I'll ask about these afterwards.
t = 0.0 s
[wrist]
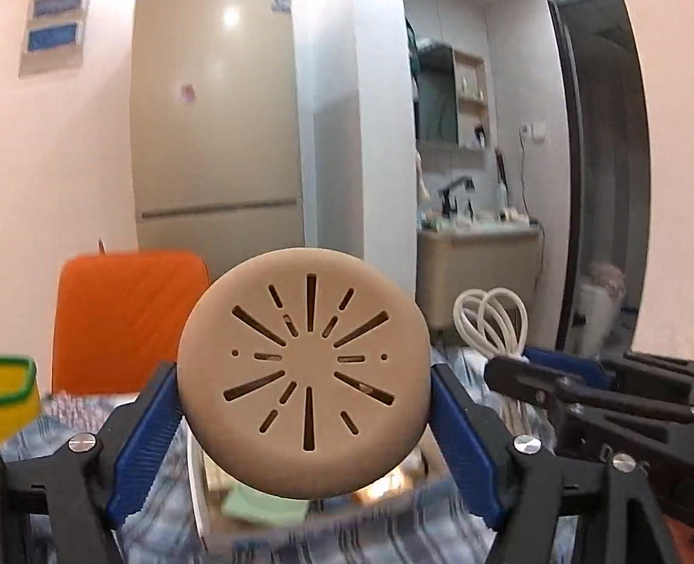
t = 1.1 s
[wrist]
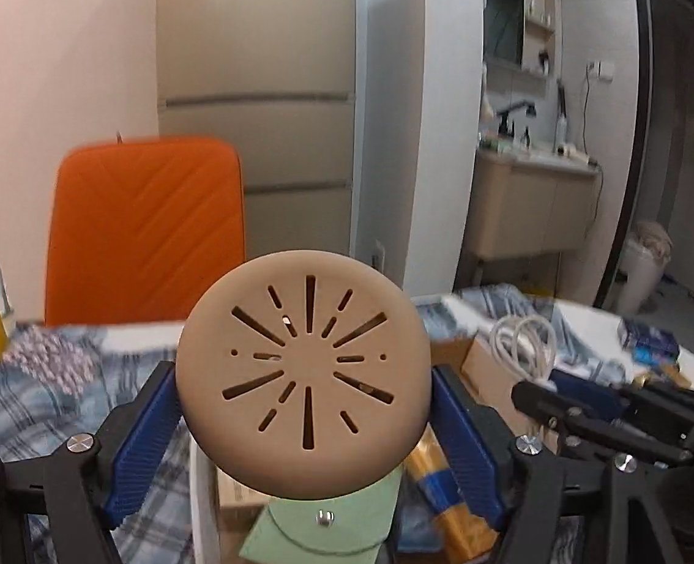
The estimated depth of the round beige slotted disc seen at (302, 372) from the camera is 4.2in.
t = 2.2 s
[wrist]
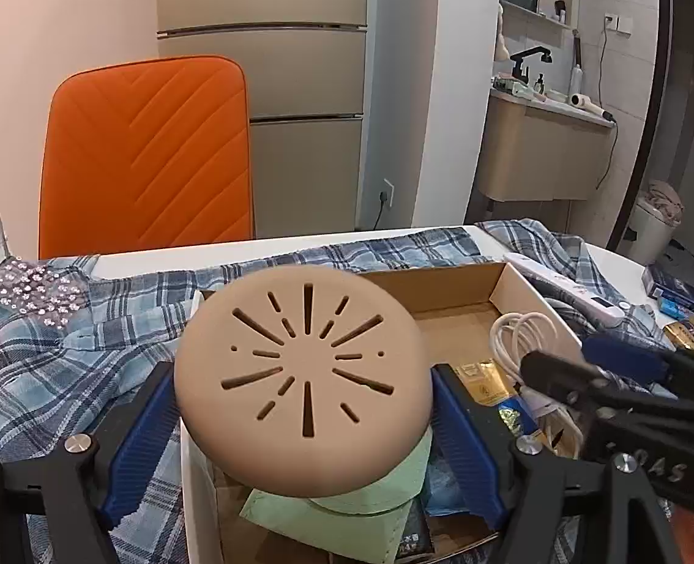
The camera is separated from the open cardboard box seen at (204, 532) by 4.8in.
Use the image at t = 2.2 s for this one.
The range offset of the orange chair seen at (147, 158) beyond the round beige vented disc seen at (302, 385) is 13.6in.
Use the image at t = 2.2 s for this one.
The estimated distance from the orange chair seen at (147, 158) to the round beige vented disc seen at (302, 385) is 18.9in.
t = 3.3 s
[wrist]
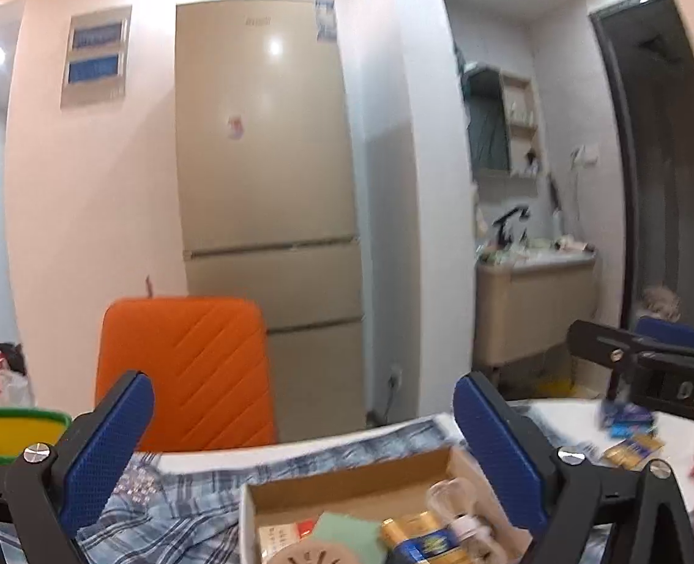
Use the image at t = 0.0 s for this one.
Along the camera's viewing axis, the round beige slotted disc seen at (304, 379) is 4.2in out.
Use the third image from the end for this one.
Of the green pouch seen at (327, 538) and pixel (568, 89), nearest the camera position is the green pouch seen at (327, 538).
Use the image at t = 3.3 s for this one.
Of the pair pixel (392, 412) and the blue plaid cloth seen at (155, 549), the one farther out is pixel (392, 412).
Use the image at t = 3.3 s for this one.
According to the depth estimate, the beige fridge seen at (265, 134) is 39.4in from the camera.
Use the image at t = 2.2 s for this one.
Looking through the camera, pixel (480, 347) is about 10.6in away.
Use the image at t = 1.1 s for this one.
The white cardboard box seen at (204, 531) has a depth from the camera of 6.2in.
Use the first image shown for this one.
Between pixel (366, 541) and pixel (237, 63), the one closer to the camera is pixel (366, 541).
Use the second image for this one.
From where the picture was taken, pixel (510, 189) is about 51.1in away.
